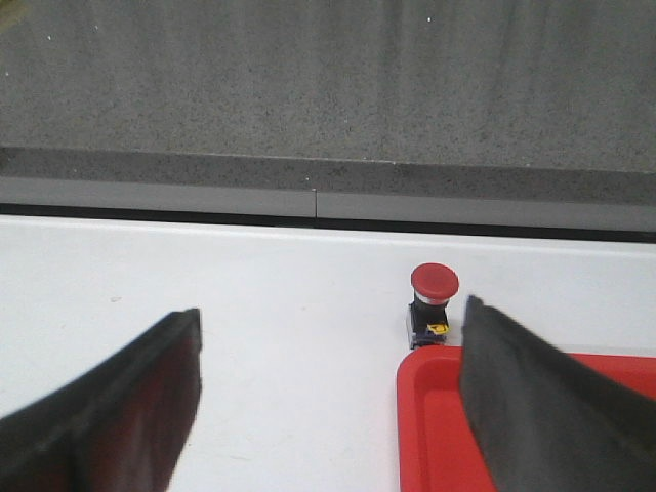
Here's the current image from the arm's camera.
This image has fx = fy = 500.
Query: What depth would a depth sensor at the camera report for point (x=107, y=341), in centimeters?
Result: 45.3 centimeters.
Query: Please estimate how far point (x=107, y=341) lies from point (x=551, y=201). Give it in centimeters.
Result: 45.2 centimeters.
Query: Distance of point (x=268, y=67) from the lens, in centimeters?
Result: 68.1 centimeters.
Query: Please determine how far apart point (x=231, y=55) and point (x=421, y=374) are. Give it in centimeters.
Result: 51.9 centimeters.
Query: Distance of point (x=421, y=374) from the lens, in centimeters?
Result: 40.0 centimeters.
